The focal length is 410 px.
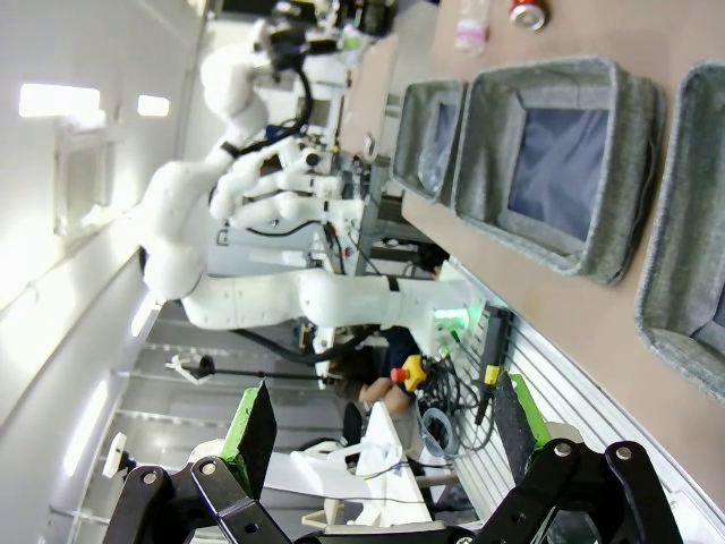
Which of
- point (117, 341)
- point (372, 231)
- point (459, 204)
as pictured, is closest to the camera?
point (459, 204)

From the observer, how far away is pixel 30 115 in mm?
1595

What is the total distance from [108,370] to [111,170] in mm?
1711

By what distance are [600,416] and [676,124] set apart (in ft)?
1.522

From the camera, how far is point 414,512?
2.918 ft

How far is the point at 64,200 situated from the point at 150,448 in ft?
6.116

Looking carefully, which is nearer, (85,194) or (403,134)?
(403,134)

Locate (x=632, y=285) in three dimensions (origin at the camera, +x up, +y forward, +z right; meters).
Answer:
(-0.005, 0.361, 0.277)

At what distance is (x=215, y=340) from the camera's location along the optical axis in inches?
160.53

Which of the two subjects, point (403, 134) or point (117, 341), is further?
point (117, 341)

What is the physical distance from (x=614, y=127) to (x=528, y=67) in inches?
6.64

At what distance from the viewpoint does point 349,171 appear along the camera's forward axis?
7.025ft

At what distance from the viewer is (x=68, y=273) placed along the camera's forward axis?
228.3cm

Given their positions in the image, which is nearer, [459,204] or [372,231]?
[459,204]

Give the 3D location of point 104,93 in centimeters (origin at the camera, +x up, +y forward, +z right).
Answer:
(140.4, 249.8, -191.6)

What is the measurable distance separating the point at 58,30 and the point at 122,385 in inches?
110.34

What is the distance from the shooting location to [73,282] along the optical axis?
235.4 centimetres

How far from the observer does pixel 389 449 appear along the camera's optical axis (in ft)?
3.458

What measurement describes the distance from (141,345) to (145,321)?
0.477 metres

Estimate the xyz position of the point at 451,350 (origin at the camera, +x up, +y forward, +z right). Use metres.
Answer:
(-0.166, 0.959, 0.216)

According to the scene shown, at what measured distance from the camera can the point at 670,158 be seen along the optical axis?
0.777 ft

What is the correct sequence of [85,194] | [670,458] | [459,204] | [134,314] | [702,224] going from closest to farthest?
[702,224] < [670,458] < [459,204] < [85,194] < [134,314]

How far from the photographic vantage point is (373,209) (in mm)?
1838
